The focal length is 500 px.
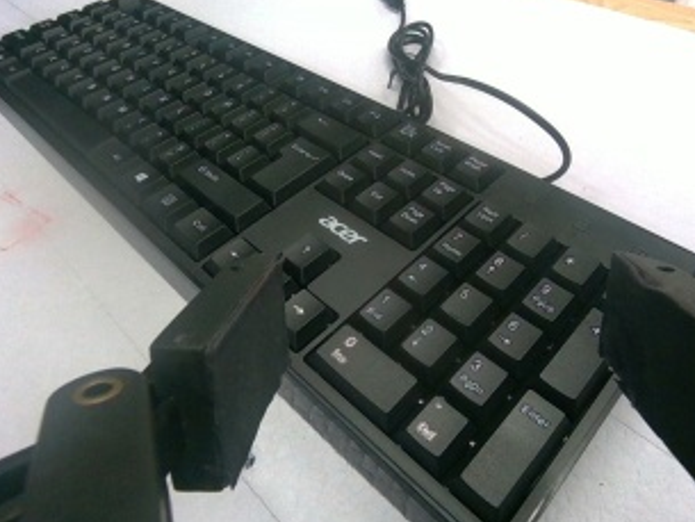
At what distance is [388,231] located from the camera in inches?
7.50

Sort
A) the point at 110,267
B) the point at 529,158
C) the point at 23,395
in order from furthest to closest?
1. the point at 529,158
2. the point at 110,267
3. the point at 23,395

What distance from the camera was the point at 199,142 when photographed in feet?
0.794

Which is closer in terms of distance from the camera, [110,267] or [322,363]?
[322,363]

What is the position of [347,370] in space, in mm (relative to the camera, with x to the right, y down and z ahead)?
(0, 33, 150)

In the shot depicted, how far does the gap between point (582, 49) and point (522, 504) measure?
0.303 m

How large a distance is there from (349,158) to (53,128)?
0.534 feet

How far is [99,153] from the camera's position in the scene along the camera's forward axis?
247mm

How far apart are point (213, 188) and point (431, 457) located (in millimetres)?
143

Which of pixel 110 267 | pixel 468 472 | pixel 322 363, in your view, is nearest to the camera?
pixel 468 472

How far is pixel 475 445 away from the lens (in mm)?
135

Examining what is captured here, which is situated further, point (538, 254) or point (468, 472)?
point (538, 254)

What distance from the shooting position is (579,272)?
0.533 feet

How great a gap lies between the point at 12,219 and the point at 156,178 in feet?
0.259

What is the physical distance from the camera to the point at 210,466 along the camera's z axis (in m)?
0.075

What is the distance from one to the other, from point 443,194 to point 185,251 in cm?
10.3

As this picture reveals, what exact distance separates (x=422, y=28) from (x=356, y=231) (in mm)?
207

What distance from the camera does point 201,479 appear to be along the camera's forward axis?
0.249ft

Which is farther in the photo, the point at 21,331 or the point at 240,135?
the point at 240,135

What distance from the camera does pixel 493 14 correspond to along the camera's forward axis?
361mm

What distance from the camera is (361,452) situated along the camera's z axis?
144 millimetres

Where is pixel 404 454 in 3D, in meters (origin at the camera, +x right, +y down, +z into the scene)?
(0.016, 0.054, 0.136)

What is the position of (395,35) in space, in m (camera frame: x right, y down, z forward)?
(0.033, -0.153, 0.331)
